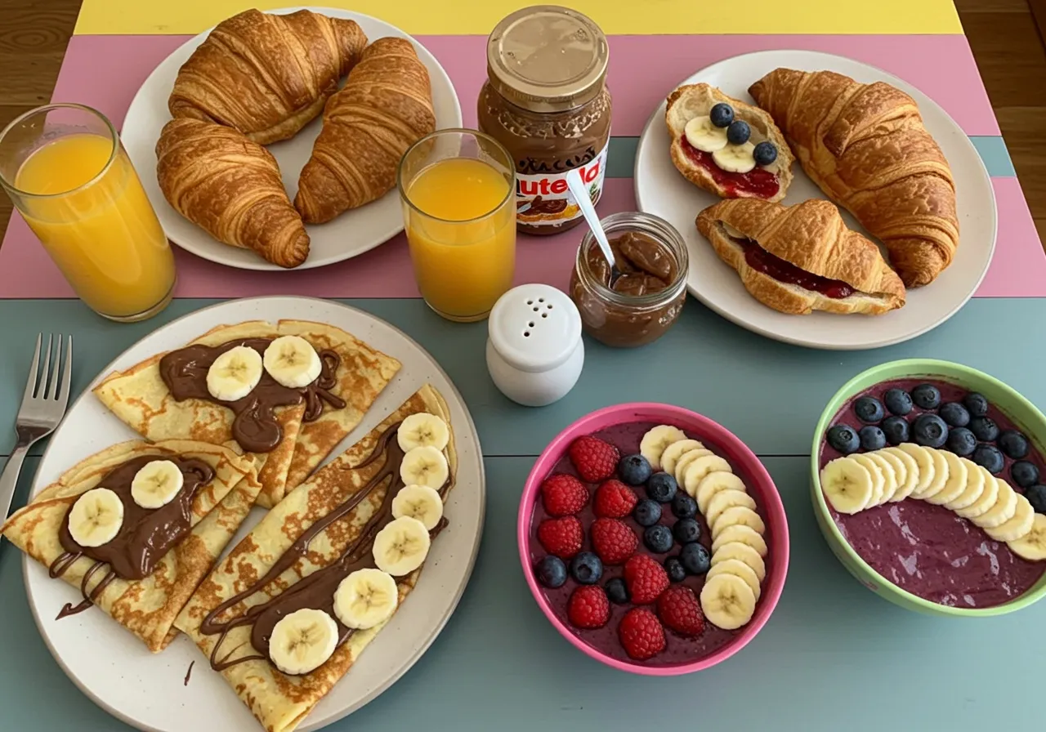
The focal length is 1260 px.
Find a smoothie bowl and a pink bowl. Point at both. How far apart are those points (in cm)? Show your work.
Smoothie bowl: at (653, 540), depth: about 70.8 cm
Pink bowl: at (713, 443), depth: about 74.0 cm
Difference in the image plane: about 6.6 cm
Depth difference = 74.0 - 70.8 = 3.2 cm
Distance = sqrt(difference in the image plane^2 + depth difference^2) = sqrt(6.6^2 + 3.2^2) = 7.3 cm
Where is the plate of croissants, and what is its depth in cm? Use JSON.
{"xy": [820, 198], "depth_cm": 87.1}
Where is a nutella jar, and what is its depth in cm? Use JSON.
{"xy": [548, 110], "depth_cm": 74.2}
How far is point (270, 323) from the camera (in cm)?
79.5
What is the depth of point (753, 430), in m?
0.787
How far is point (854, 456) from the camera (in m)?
0.725
